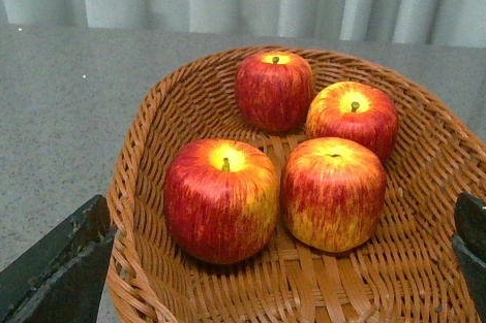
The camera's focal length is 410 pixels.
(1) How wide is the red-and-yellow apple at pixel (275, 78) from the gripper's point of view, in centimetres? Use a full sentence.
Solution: Width-wise, the red-and-yellow apple at pixel (275, 78) comes in at 6.8 cm.
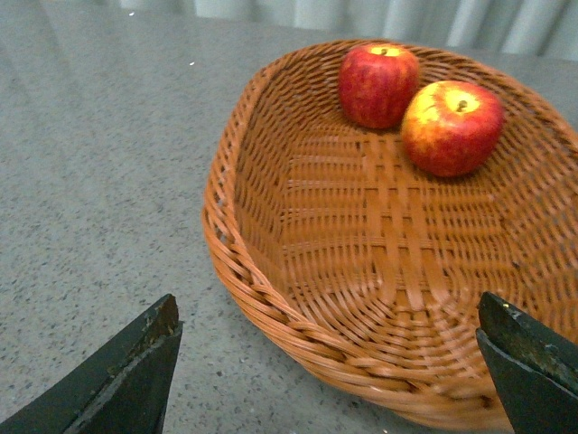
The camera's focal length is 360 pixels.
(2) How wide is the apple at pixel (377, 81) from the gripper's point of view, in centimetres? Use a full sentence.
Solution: Width-wise, the apple at pixel (377, 81) comes in at 6.6 cm.
